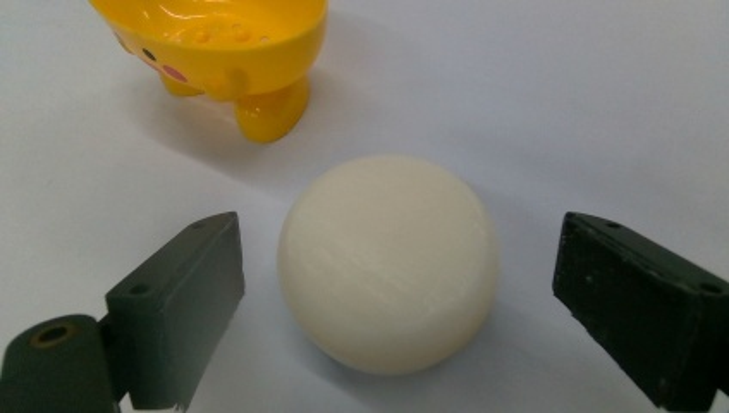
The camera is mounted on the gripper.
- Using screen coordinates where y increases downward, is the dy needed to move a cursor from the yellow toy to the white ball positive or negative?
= positive
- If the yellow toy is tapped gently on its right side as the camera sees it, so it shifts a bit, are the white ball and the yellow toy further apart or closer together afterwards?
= further apart
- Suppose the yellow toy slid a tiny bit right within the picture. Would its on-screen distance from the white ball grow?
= no
